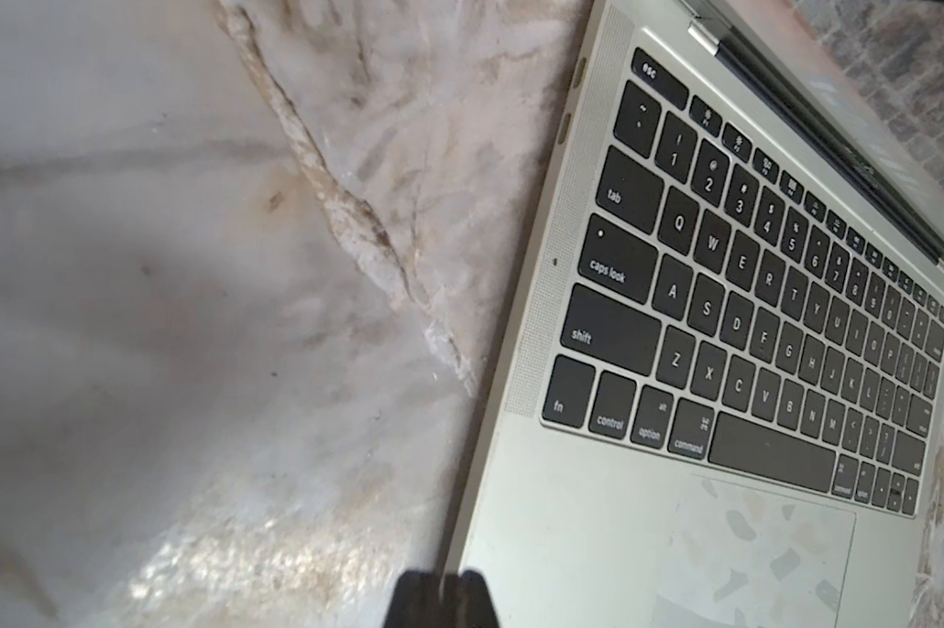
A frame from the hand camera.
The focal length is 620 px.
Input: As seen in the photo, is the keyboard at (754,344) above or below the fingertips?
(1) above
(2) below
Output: 1
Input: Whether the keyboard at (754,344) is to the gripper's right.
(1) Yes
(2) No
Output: 1
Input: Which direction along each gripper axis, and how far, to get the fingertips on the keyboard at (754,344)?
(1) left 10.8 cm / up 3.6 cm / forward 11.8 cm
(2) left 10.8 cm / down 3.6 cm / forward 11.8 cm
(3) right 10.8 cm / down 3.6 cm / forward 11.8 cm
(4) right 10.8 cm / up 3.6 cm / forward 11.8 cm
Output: 3
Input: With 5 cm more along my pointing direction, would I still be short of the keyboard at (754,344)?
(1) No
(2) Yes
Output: 2
